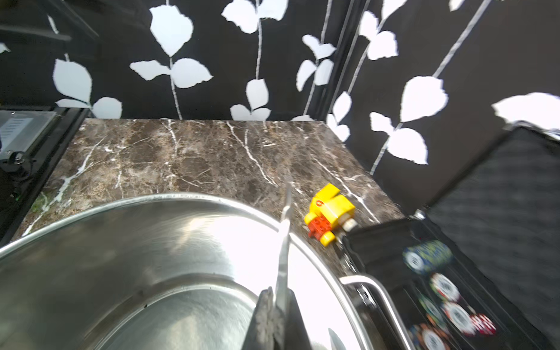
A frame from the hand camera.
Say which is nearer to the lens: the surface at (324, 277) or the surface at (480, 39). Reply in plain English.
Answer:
The surface at (324, 277) is the nearer one.
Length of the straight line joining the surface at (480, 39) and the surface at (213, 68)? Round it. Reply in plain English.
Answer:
Somewhere around 0.58 m.
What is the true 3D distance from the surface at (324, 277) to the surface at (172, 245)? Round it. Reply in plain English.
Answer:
I'd say 0.16 m.
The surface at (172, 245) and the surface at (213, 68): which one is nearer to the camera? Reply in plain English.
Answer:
The surface at (172, 245) is closer to the camera.
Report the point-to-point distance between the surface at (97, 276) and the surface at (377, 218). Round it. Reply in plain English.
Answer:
They're about 0.48 m apart.
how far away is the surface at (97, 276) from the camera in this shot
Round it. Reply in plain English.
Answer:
About 0.18 m from the camera.
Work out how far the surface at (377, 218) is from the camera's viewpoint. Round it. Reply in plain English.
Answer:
Its depth is about 0.46 m.
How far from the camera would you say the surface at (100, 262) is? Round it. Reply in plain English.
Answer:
It's about 0.18 m away.
